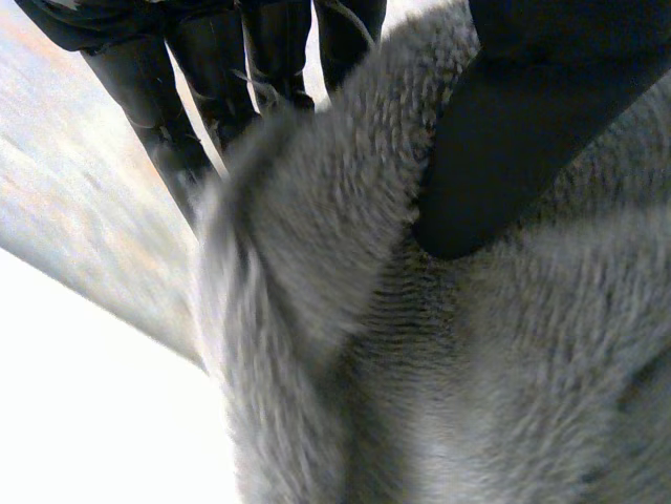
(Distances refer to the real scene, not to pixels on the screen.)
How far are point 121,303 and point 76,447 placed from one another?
18.2cm

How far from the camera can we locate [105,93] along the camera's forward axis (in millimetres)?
457

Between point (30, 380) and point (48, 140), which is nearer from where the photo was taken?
point (30, 380)

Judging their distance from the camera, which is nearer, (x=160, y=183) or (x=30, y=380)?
(x=30, y=380)

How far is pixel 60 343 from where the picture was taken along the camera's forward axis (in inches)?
16.90

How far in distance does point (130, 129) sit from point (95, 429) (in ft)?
1.03

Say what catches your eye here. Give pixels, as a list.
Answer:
- grey cloth [419,347]

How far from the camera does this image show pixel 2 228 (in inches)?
18.54

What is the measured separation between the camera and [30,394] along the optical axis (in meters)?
0.38

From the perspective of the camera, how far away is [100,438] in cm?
35.9

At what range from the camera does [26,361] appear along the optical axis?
40.1 centimetres

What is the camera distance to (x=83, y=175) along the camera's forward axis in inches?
18.41

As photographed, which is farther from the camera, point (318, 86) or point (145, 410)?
point (318, 86)

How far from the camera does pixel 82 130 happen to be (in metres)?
0.46

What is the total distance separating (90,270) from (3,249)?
99 millimetres

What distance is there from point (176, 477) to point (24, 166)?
1.244 ft

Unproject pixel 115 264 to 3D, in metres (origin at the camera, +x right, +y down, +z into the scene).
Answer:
(-0.260, 0.010, 0.483)

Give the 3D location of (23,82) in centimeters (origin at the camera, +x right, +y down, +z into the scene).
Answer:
(-34.6, -19.1, 45.1)
